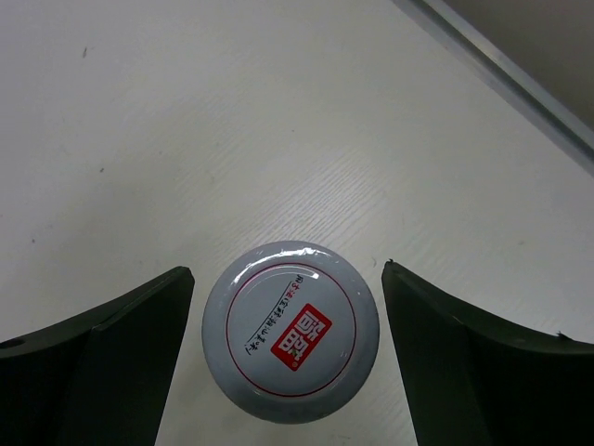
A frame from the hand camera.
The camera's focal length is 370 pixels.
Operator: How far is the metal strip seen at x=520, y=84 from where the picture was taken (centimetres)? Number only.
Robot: 25.0
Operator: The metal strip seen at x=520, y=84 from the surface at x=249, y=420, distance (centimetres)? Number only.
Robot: 28.1
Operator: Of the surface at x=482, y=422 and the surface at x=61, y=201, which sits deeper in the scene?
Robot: surface at x=61, y=201
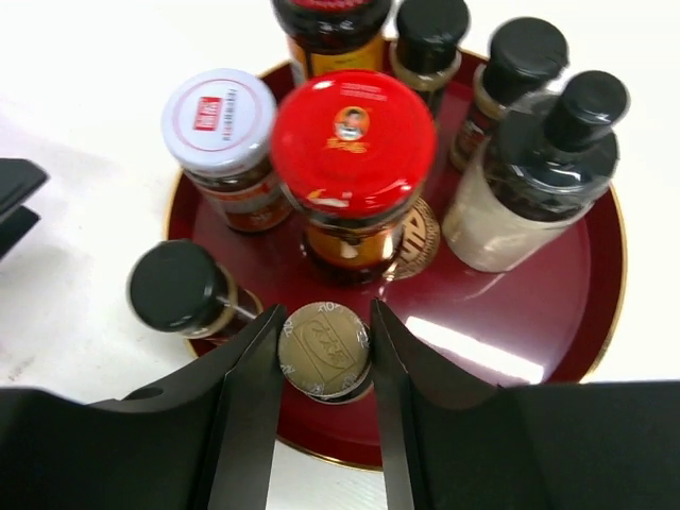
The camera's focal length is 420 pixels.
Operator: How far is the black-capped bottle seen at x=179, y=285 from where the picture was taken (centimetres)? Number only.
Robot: 17.9
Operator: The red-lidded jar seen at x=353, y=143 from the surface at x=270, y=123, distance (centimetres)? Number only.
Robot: 7.0
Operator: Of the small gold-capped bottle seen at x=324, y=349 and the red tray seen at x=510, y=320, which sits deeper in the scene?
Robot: red tray
